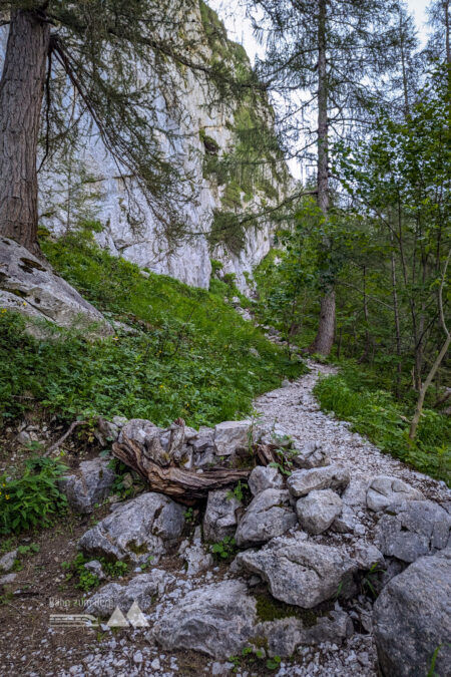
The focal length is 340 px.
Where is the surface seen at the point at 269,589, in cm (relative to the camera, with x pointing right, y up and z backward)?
(26, -150, -206)

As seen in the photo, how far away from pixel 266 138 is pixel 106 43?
20.8ft

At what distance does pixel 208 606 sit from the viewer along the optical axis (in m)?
2.06

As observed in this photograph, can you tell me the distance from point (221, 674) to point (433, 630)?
1.10 metres

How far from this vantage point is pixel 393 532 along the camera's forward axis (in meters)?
2.29

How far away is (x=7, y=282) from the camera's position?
16.1ft

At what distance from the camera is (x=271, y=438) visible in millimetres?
3455

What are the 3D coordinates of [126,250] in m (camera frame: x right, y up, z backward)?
(-3.58, 3.19, -12.44)

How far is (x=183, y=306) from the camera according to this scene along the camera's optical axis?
10188 millimetres

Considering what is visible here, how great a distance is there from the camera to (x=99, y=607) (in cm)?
218

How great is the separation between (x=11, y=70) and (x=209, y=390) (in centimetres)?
628

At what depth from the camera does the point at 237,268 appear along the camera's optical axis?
20.5 m

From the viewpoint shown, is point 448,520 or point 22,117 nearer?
point 448,520

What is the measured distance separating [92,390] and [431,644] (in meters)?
3.66

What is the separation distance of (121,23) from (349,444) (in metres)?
6.53

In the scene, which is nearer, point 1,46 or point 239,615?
point 239,615

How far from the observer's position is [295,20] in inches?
240

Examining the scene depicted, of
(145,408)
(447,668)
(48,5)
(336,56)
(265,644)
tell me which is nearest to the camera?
(447,668)

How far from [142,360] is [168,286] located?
6.73 m

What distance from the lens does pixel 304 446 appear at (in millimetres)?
3369

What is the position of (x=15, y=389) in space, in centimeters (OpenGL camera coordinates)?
(-216, -53, -353)

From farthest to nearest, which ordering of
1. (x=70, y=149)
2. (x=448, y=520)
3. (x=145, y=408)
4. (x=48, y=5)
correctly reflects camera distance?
(x=70, y=149) > (x=48, y=5) > (x=145, y=408) > (x=448, y=520)

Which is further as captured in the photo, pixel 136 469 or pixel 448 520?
pixel 136 469
